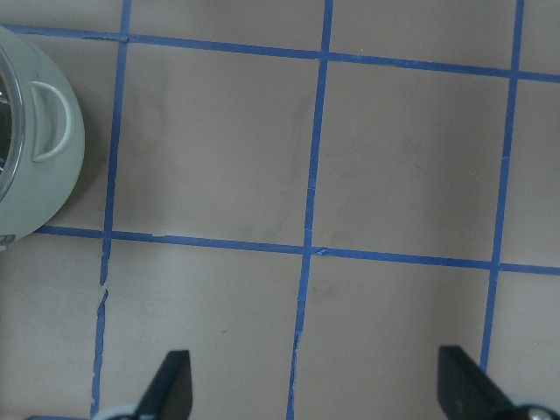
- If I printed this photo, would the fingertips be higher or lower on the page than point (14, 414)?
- Higher.
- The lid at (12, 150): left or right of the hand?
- Left.
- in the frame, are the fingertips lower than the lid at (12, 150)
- Yes.
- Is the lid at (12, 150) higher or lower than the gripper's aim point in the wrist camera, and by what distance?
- 9.1 cm up.
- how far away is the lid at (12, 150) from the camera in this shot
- 36.6 cm.
